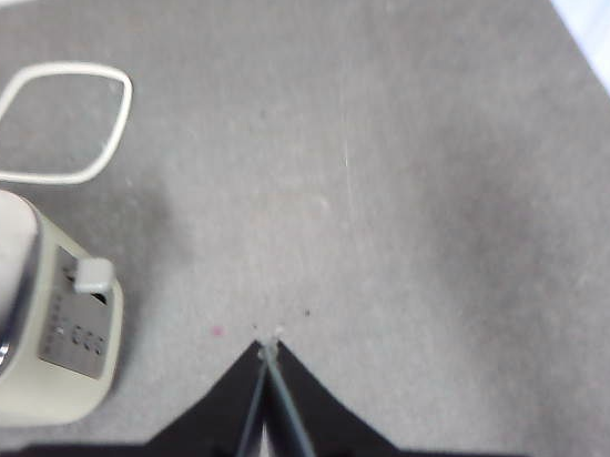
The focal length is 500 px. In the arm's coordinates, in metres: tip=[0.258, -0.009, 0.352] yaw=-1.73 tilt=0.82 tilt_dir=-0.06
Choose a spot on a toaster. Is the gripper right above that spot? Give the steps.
Toaster: pixel (17, 310)
Where the gripper would land: (314, 447)
Error right in the picture ≈ -0.184 m
Error up in the picture ≈ 0.070 m
Picture right, in the arm's axes = (cos(yaw), sin(yaw)) = (cos(-1.73), sin(-1.73)) = (-0.159, -0.987)
Picture up, in the arm's axes = (-sin(yaw), cos(yaw)) = (0.987, -0.159)
Move = error right · picture right + error up · picture up = -0.184 · (-0.159, -0.987) + 0.070 · (0.987, -0.159) = (0.098, 0.170) m
Goal = tip + move = (0.258, -0.009) + (0.098, 0.170) = (0.356, 0.161) m
Length of the move = √(0.098² + 0.170²) = 0.196 m
Lined up (within 0.02 m)? 0.196 ≥ 0.02, so no
